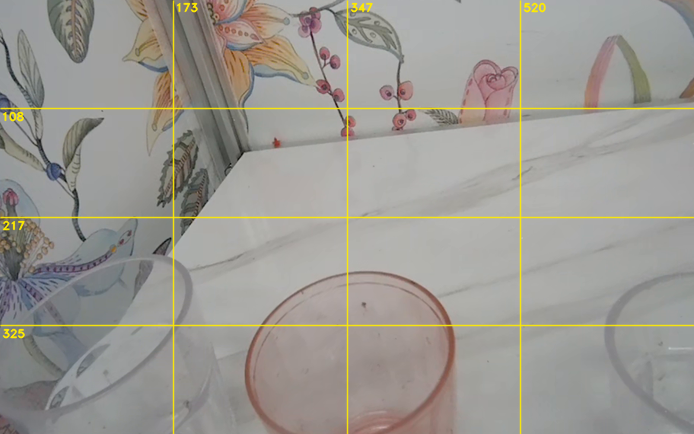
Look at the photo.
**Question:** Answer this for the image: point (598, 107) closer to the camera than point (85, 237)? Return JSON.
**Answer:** {"result": false}

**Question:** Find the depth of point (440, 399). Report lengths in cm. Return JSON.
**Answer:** {"result_cm": 16.0}

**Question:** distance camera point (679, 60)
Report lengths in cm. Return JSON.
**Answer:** {"result_cm": 45.0}

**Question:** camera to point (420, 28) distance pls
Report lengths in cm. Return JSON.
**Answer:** {"result_cm": 48.1}

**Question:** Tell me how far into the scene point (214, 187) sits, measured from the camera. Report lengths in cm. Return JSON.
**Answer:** {"result_cm": 57.2}

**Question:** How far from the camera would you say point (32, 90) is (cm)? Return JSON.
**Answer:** {"result_cm": 35.5}

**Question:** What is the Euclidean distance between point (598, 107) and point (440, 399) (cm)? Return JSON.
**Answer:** {"result_cm": 40.4}

